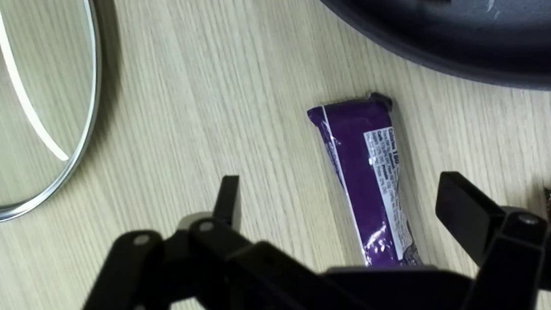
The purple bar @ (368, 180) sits 20.3 centimetres from the camera.
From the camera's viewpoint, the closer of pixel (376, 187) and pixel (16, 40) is pixel (376, 187).
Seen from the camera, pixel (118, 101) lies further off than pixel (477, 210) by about 12.6 centimetres.
